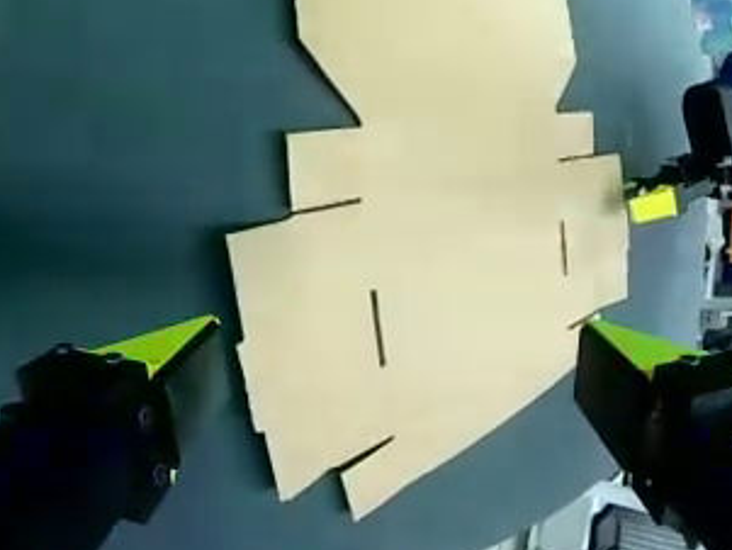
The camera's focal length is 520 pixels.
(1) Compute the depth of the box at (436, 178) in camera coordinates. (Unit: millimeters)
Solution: Approximately 291 millimeters.
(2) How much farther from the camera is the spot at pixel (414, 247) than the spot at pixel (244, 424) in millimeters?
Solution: 52 millimeters, approximately.
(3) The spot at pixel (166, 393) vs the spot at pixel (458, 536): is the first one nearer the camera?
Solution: yes
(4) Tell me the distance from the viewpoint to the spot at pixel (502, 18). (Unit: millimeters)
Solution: 315 millimeters or so.
